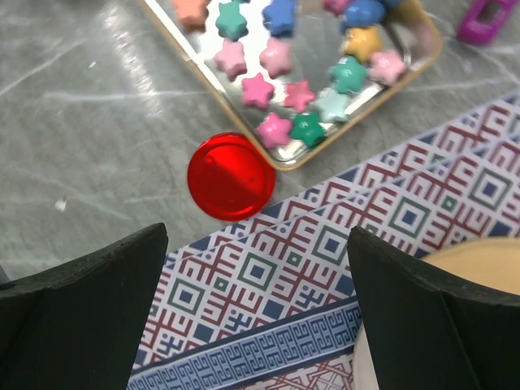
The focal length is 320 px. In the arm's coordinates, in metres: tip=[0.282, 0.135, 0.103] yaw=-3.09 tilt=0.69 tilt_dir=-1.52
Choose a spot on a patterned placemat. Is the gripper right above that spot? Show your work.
Patterned placemat: pixel (258, 308)
Where the gripper would land: (260, 198)
Error right in the picture ≈ -0.002 m
Error up in the picture ≈ -0.093 m
Picture right, in the arm's axes = (cos(yaw), sin(yaw)) = (cos(-3.09), sin(-3.09)) = (-0.999, -0.052)
Picture up, in the arm's axes = (-sin(yaw), cos(yaw)) = (0.052, -0.999)
Move = error right × picture right + error up × picture up = -0.002 × (-0.999, -0.052) + (-0.093) × (0.052, -0.999) = (-0.003, 0.093) m
Goal = tip + move = (0.282, 0.135) + (-0.003, 0.093) = (0.279, 0.228) m
Distance to move = √((-0.003)² + 0.093²) = 0.093 m
Lined up (within 0.02 m)? 0.093 ≥ 0.02, so no
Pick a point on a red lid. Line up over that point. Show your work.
Red lid: pixel (231, 180)
Where the gripper would land: (260, 198)
Error right in the picture ≈ -0.019 m
Error up in the picture ≈ 0.013 m
Picture right, in the arm's axes = (cos(yaw), sin(yaw)) = (cos(-3.09), sin(-3.09)) = (-0.999, -0.052)
Picture up, in the arm's axes = (-sin(yaw), cos(yaw)) = (0.052, -0.999)
Move = error right × picture right + error up × picture up = -0.019 × (-0.999, -0.052) + 0.013 × (0.052, -0.999) = (0.020, -0.012) m
Goal = tip + move = (0.282, 0.135) + (0.020, -0.012) = (0.302, 0.123) m
Distance to move = √(0.020² + (-0.012)²) = 0.023 m
Lined up to begin with (within 0.02 m)? 0.023 ≥ 0.02, so no
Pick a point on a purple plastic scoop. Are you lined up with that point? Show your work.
Purple plastic scoop: pixel (486, 16)
Where the gripper would land: (260, 198)
Error right in the picture ≈ 0.146 m
Error up in the picture ≈ 0.120 m
Picture right, in the arm's axes = (cos(yaw), sin(yaw)) = (cos(-3.09), sin(-3.09)) = (-0.999, -0.052)
Picture up, in the arm's axes = (-sin(yaw), cos(yaw)) = (0.052, -0.999)
Move = error right × picture right + error up × picture up = 0.146 × (-0.999, -0.052) + 0.120 × (0.052, -0.999) = (-0.140, -0.127) m
Goal = tip + move = (0.282, 0.135) + (-0.140, -0.127) = (0.142, 0.008) m
Distance to move = √((-0.140)² + (-0.127)²) = 0.189 m
Lined up (within 0.02 m)? 0.189 ≥ 0.02, so no
